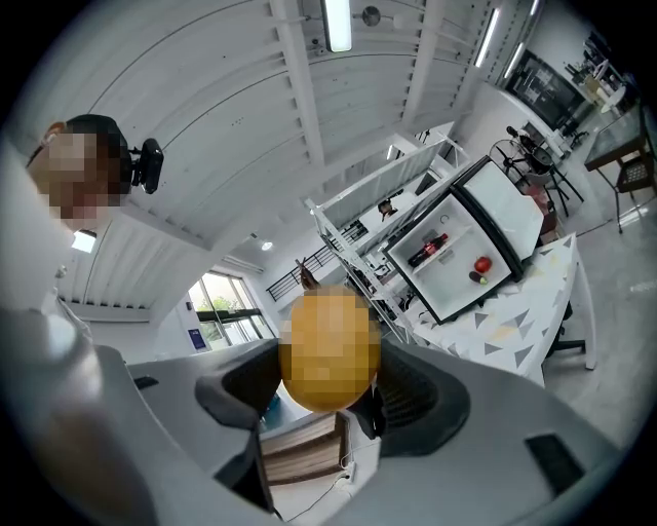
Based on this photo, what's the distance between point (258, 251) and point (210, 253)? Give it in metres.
Around 4.67m.
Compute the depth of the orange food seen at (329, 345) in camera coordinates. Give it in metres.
Roughly 0.10m from the viewpoint.
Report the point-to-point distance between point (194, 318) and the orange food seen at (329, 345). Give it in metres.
That's roughly 4.16m.
